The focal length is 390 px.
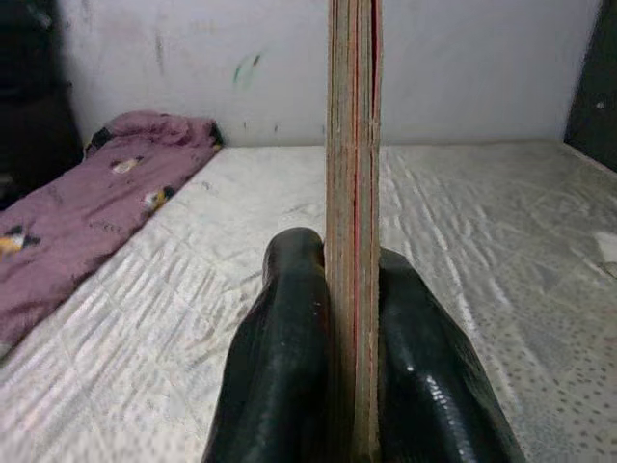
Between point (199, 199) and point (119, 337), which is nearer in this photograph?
point (119, 337)

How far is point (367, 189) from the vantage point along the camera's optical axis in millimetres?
69

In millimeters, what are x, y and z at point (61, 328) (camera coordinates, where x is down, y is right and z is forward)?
(172, -429, 673)

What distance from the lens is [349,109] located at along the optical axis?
0.072 metres

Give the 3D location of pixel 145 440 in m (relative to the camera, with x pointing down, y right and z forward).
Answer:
(0.264, -0.205, 0.484)

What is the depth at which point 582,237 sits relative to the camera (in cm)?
84.0

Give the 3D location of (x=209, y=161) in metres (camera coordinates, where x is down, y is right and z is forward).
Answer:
(-0.234, -0.348, 1.361)

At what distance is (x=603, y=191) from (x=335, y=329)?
1221 millimetres

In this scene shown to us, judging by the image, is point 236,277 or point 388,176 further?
point 388,176

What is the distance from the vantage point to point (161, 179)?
3.790 feet

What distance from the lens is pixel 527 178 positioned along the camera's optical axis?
110.6 centimetres

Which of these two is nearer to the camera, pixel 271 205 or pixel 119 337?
pixel 119 337

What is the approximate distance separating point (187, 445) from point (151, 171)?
928mm

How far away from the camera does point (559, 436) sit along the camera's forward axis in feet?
1.515

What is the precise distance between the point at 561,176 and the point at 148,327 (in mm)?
1138

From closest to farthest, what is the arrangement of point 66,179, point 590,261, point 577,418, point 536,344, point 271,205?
1. point 577,418
2. point 536,344
3. point 590,261
4. point 271,205
5. point 66,179

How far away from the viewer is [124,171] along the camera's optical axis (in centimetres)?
124.0

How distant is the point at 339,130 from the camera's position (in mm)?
73

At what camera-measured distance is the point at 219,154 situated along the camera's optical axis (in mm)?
1419

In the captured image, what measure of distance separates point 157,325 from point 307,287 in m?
0.665

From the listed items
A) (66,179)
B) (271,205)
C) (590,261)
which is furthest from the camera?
(66,179)

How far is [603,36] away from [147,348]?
1.462 metres

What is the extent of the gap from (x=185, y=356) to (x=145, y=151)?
0.991 metres
